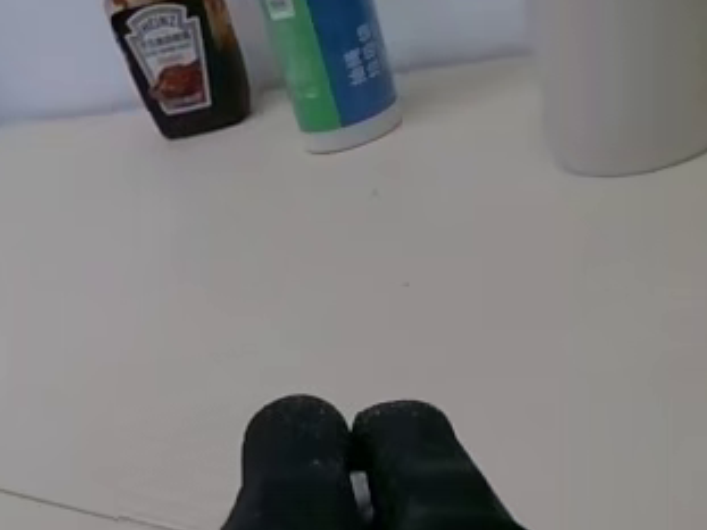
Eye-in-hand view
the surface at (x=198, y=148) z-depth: 62.2 centimetres
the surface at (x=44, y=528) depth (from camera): 30.6 centimetres
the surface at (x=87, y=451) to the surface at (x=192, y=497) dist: 6.5 centimetres
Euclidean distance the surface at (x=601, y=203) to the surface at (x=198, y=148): 30.8 centimetres
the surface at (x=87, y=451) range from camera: 34.2 centimetres
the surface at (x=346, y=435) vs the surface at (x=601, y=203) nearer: the surface at (x=346, y=435)
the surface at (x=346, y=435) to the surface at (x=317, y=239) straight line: 35.9 centimetres
